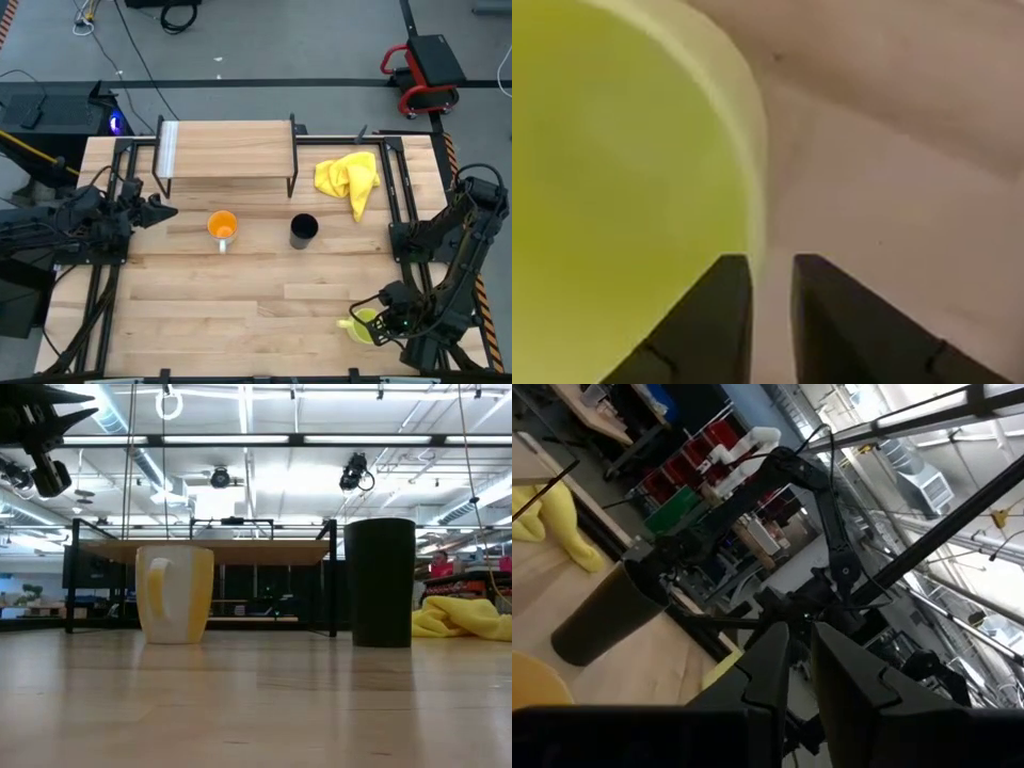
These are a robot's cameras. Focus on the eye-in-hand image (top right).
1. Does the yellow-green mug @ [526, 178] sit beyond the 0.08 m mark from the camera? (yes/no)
Yes.
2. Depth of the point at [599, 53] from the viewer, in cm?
18.5 cm.
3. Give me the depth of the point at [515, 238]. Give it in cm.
16.4 cm.
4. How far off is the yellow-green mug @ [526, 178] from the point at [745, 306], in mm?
112 mm.
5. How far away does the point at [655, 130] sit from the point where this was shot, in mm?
195 mm.
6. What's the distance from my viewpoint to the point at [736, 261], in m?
0.101 m.
